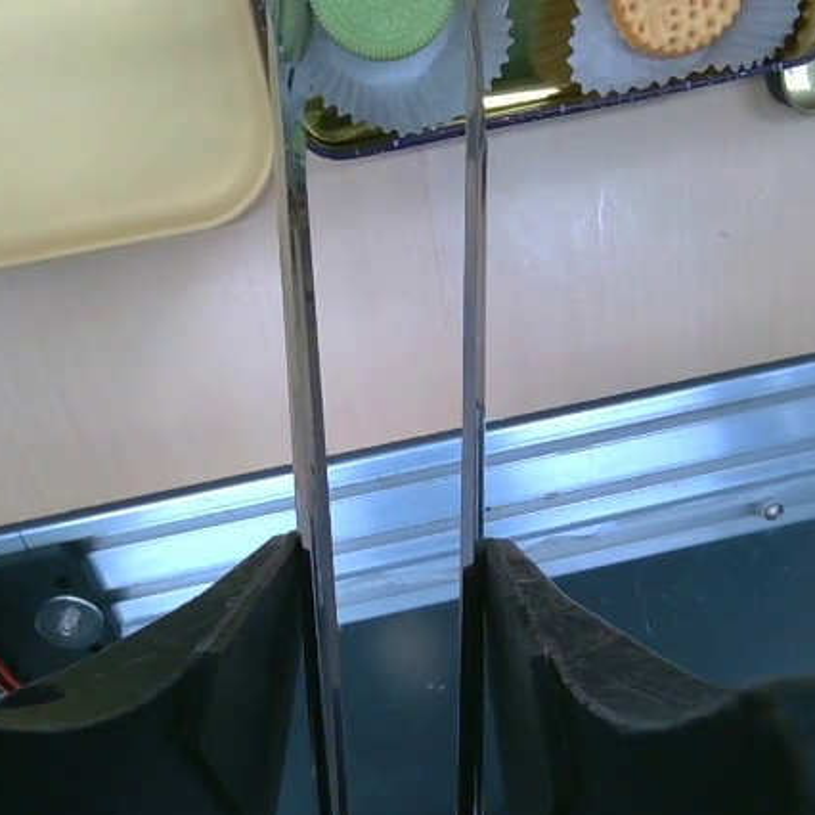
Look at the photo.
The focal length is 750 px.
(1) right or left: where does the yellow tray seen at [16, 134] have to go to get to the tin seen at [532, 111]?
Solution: right
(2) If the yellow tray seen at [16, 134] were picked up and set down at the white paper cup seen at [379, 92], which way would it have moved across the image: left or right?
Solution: right
